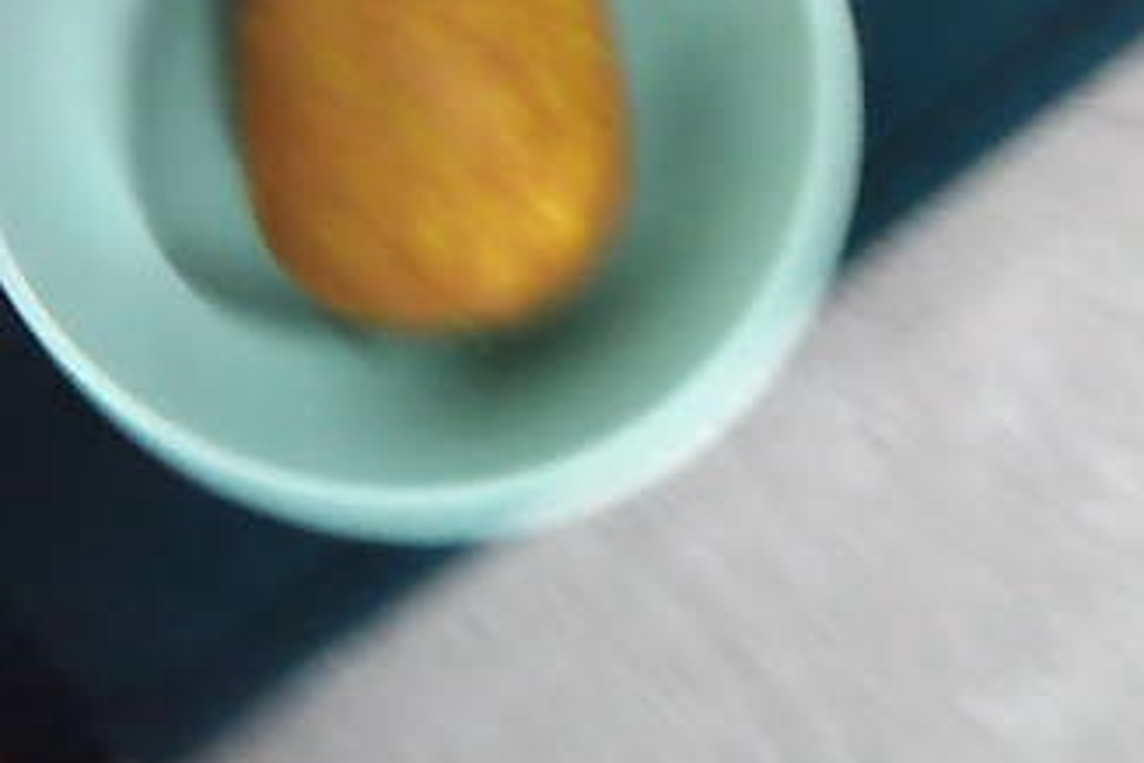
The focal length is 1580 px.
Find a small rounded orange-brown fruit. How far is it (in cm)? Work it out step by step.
Location: (432, 96)
Opposite edges: (238, 134), (618, 57)
Size in the image = sqrt((618 - 238)**2 + (134 - 57)**2) = 388 px
True size ~ 5.9 cm
Depth = focal length * true size / size in the image = 1580 * 5.9 / 388 = 24.0 cm
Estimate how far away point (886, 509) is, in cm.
29.0
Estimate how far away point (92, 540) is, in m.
0.261
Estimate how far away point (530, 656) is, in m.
0.279
